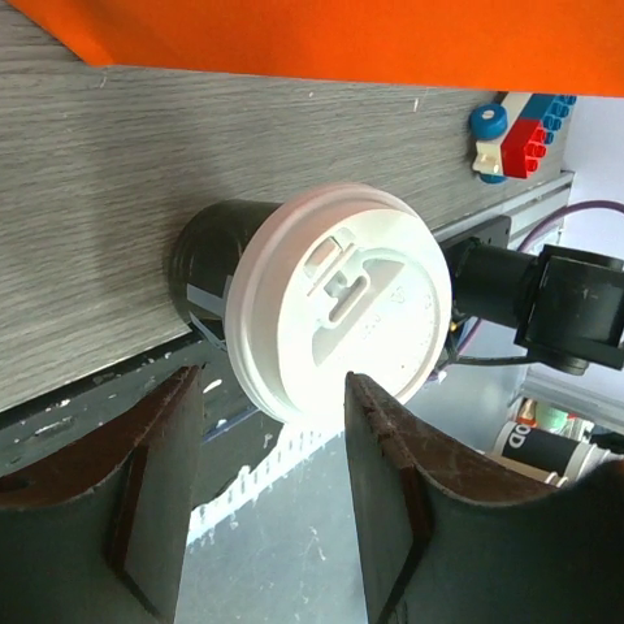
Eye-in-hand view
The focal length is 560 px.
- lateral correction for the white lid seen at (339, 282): Right
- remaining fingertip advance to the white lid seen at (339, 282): 0.046 metres
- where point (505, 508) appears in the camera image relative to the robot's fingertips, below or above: Below
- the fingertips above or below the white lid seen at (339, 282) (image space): Below
